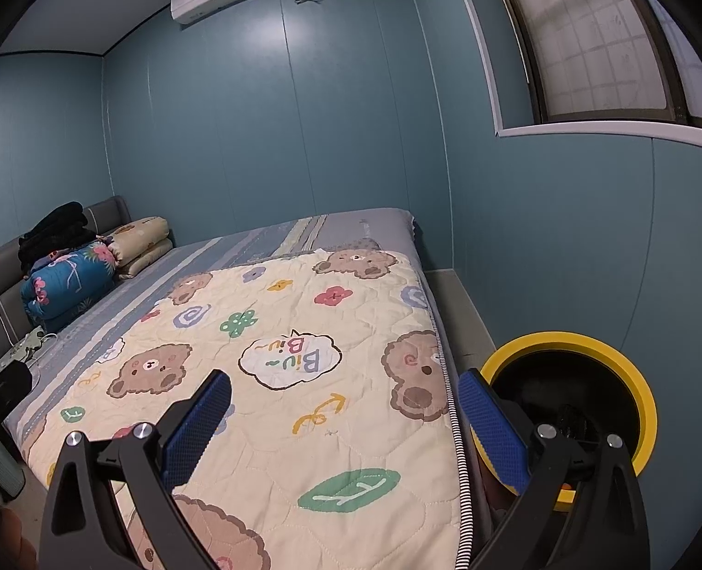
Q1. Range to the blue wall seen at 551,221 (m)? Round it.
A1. About 0.6 meters

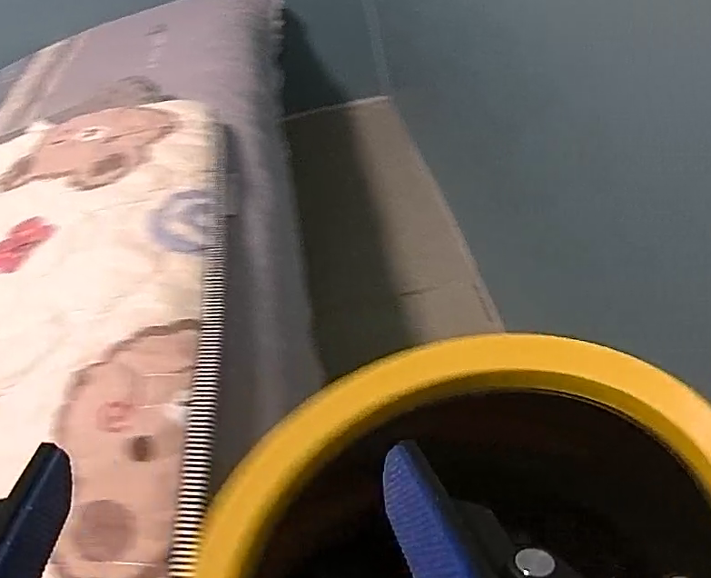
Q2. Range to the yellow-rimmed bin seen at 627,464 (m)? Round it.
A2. About 0.3 meters

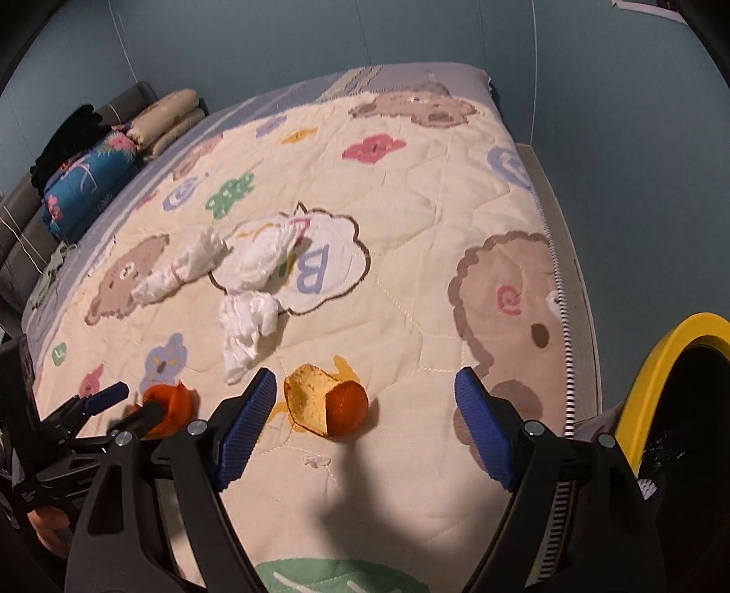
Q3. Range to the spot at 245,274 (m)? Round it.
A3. About 0.2 meters

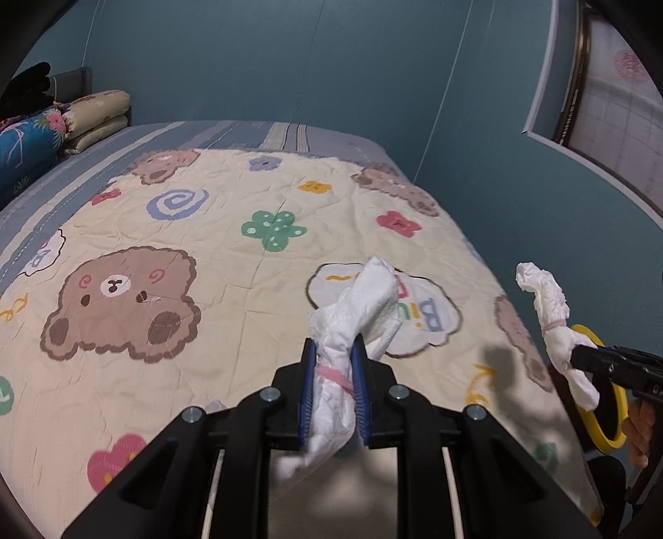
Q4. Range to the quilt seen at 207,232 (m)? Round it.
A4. About 0.3 meters

